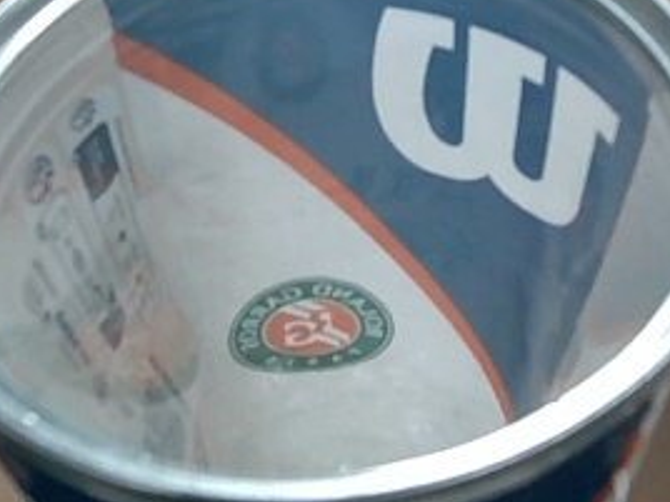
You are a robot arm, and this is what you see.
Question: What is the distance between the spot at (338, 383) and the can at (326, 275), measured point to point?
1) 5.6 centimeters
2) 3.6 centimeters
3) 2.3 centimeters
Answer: 3

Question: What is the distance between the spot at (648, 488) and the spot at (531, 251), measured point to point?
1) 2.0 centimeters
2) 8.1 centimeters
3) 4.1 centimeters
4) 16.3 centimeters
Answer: 4

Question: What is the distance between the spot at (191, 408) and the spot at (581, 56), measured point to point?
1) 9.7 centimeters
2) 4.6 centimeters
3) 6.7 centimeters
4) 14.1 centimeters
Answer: 1

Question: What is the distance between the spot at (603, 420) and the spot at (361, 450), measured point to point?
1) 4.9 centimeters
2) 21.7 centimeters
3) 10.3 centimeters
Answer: 3

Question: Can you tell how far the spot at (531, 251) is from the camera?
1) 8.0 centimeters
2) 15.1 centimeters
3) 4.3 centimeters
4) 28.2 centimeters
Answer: 2

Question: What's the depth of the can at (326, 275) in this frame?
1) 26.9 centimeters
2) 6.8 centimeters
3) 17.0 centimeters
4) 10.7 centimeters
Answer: 3

